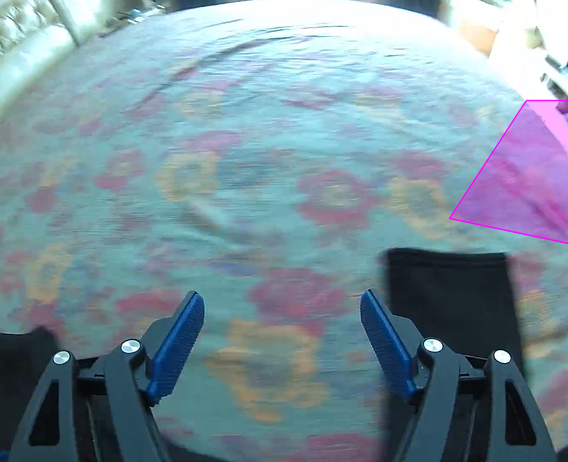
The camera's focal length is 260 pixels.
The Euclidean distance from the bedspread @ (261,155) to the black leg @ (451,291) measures 19.9 cm.
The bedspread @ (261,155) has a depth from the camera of 23.1 cm.
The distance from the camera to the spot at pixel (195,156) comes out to 23.7 cm.
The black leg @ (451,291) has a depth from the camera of 16.3 cm.
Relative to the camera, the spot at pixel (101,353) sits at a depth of 14.2 cm.
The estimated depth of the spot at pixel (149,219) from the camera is 20.1 cm.
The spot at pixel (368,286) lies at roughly 16.3 cm from the camera.
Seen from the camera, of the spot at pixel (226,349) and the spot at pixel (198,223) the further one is the spot at pixel (198,223).
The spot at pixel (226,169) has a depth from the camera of 22.5 cm.
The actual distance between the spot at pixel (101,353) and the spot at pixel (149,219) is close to 11.9 cm.
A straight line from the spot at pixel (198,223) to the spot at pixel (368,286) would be 13.4 cm long.
